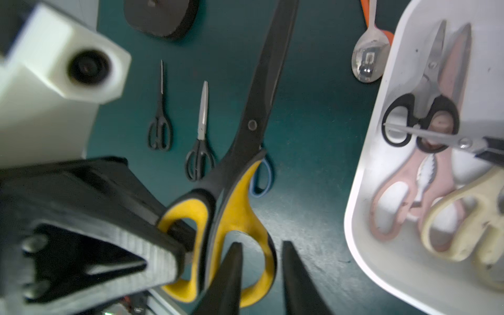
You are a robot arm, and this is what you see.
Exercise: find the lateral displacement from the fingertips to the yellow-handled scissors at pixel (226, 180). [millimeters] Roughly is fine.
left: 19 mm
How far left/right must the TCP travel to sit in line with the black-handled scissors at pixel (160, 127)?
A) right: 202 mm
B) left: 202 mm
B
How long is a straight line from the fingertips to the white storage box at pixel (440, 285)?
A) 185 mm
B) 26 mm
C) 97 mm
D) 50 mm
A
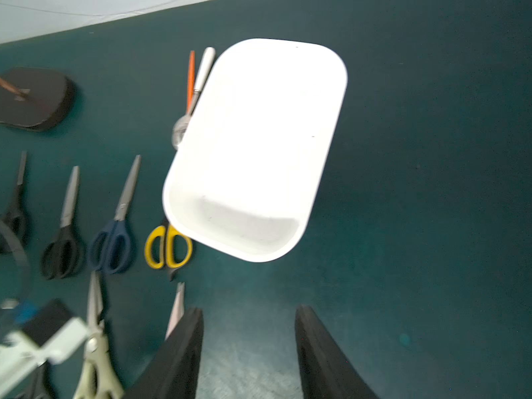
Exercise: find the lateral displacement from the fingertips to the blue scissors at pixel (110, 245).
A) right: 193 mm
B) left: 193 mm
B
